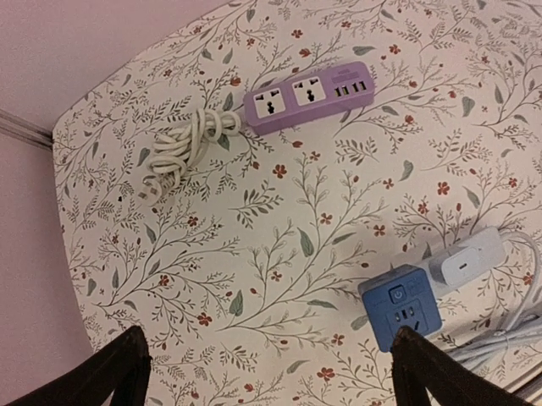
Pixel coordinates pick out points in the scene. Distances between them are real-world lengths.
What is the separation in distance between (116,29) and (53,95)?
187mm

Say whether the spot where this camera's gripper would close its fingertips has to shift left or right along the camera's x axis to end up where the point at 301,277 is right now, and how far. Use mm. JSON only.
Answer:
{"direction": "right", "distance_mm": 36}

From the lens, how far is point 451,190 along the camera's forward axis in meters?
0.29

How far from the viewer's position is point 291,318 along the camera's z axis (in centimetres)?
31.2

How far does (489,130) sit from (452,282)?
0.699 ft

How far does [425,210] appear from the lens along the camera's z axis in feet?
0.97

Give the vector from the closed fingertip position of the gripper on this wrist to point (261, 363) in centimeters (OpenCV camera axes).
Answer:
(-1.0, 14.6, 21.8)

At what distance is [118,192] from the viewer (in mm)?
401

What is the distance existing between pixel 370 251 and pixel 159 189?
260 millimetres

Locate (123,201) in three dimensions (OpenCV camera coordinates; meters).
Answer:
(-0.218, 0.004, 0.396)

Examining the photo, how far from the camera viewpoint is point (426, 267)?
0.862 ft

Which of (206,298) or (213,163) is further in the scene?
(213,163)

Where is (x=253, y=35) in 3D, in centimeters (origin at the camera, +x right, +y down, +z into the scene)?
(-2.3, -24.9, 39.3)

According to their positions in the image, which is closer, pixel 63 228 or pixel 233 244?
pixel 233 244

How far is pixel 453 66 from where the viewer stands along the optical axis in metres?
0.31

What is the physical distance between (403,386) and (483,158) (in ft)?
1.06

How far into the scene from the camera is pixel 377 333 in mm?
212

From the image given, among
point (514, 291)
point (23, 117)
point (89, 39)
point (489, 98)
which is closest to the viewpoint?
point (514, 291)

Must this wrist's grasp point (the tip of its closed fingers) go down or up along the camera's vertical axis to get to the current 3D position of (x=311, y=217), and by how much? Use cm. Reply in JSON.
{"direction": "up", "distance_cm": 3.1}

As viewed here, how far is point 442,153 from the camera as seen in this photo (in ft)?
0.99

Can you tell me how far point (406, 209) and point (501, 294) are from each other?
167mm

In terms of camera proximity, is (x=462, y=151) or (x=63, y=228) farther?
(x=63, y=228)

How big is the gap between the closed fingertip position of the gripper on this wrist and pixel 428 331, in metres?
0.18

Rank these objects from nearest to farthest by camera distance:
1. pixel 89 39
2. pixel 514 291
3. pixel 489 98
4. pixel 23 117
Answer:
pixel 514 291 → pixel 489 98 → pixel 89 39 → pixel 23 117

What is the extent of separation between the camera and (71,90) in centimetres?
43.9

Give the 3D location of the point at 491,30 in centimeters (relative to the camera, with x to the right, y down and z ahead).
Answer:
(34.8, -26.5, 30.4)

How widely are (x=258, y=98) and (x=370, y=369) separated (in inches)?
13.70
